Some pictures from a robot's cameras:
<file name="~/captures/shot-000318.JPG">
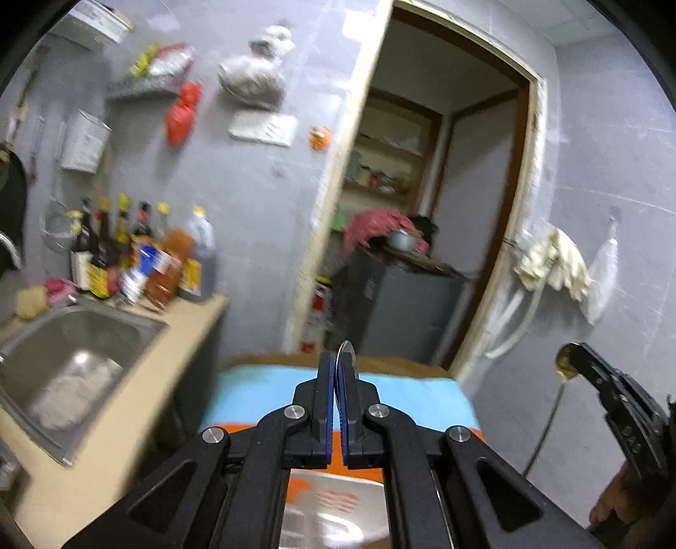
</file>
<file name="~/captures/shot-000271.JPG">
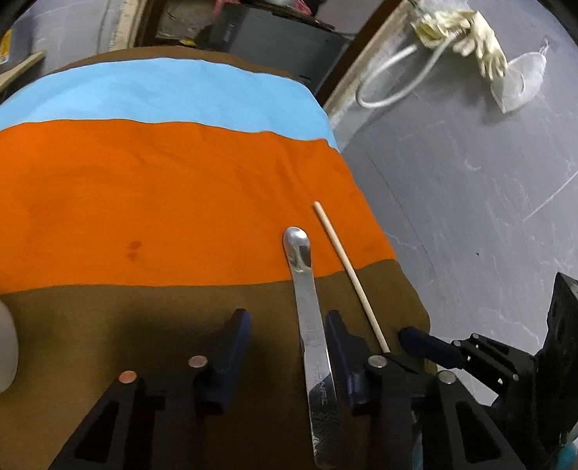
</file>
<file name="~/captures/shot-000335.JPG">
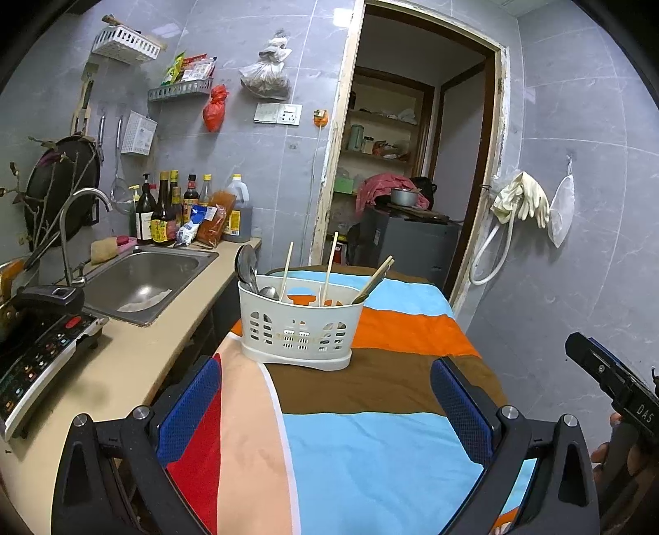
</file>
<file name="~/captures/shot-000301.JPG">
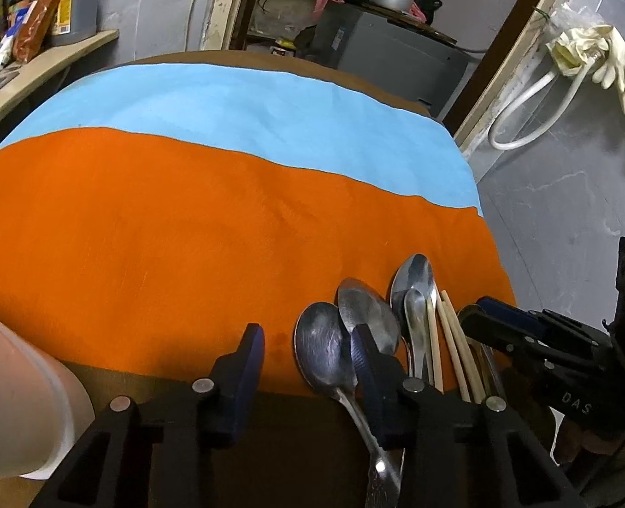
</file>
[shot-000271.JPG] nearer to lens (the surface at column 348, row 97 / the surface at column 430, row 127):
The surface at column 430, row 127.
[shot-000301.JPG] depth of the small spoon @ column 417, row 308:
160 millimeters.
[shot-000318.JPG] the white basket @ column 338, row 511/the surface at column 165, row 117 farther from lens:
The surface at column 165, row 117.
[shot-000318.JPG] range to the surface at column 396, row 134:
1826 millimeters.
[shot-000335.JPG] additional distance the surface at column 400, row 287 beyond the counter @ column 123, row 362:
408 millimeters.
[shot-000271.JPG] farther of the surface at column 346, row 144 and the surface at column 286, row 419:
The surface at column 346, row 144.
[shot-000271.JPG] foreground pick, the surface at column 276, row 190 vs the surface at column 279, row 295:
The surface at column 279, row 295.
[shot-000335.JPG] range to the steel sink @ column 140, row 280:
720 millimeters.
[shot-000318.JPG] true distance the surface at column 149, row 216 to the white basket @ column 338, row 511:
853 millimeters.
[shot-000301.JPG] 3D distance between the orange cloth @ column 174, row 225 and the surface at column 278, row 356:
88 millimeters.
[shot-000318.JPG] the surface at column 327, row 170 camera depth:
670 millimeters.
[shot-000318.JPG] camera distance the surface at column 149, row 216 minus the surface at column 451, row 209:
-948 millimeters.
